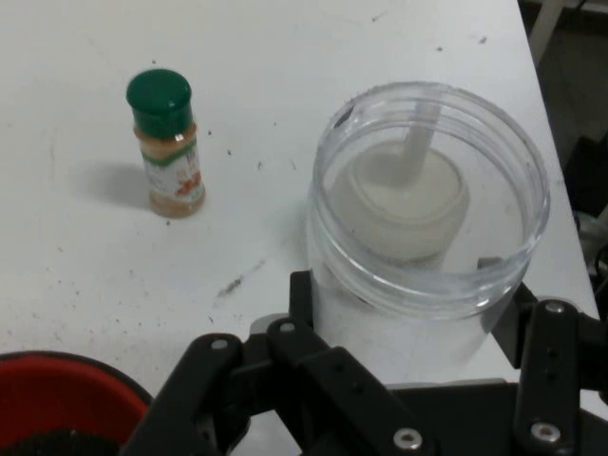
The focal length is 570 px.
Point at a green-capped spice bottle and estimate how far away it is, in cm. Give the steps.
Pixel: (159, 94)
Edges: (140, 147), (196, 138)
Apparent span = sqrt((196 - 140)**2 + (147 - 138)**2) = 57 px
Actual span ~ 3.3 cm
Distance from the camera = focal length * actual span / apparent span = 570 * 3.3 / 57 = 33.0 cm
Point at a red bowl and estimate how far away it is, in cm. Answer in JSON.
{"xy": [51, 389], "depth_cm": 27.4}
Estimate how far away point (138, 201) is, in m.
0.40
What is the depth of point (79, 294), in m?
0.36
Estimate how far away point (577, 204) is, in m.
1.09
